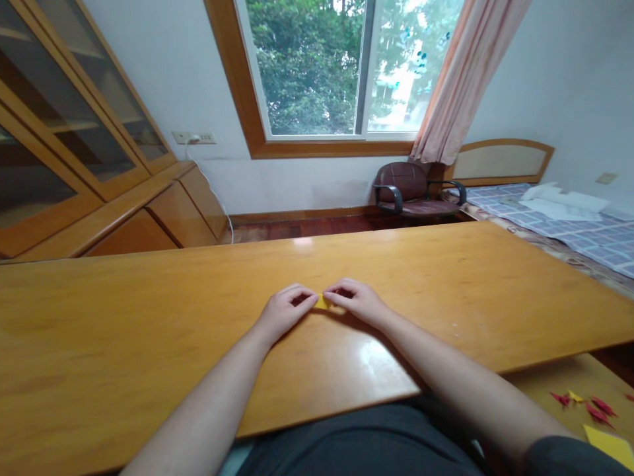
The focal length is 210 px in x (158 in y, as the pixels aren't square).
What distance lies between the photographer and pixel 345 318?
1.354 feet

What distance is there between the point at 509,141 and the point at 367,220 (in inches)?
55.40

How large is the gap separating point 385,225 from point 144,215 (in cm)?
167.7

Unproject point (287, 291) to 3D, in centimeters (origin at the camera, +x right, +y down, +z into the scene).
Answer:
(-5.4, 13.2, 39.5)

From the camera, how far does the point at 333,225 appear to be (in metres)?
1.903

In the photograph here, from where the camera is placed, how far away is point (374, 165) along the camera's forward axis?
1.772 m

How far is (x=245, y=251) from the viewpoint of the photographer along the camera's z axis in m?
0.623

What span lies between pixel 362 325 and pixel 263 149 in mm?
1690

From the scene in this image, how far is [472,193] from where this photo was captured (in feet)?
5.268

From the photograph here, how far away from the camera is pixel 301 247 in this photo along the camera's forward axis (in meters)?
0.628

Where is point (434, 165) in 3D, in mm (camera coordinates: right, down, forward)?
(993, -819, 1658)

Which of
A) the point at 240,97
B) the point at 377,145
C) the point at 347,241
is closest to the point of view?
the point at 347,241

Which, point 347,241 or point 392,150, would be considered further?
point 392,150

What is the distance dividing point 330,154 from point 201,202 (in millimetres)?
1077

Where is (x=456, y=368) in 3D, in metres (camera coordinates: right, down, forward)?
(0.188, 0.233, 0.262)

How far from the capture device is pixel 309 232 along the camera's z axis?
187.3 cm

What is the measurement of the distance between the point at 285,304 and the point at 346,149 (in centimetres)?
169.7

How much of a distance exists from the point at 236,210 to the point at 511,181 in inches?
104.14

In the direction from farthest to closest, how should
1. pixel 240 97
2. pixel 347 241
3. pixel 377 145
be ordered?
pixel 377 145, pixel 240 97, pixel 347 241

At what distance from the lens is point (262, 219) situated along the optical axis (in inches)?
81.32

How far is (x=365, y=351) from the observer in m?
0.354

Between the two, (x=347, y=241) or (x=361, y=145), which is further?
(x=361, y=145)

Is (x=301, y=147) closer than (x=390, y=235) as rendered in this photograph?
No
